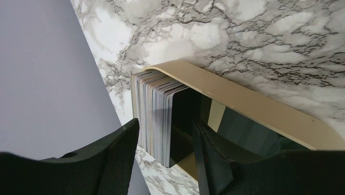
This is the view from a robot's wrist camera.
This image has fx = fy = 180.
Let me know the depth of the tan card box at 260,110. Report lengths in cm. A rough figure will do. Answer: 12
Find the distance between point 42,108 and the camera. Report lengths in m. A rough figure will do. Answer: 0.31
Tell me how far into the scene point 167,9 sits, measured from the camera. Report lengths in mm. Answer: 180
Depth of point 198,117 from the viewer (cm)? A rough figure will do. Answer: 17
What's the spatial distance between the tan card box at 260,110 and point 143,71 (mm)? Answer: 104
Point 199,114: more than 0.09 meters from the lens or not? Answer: Yes
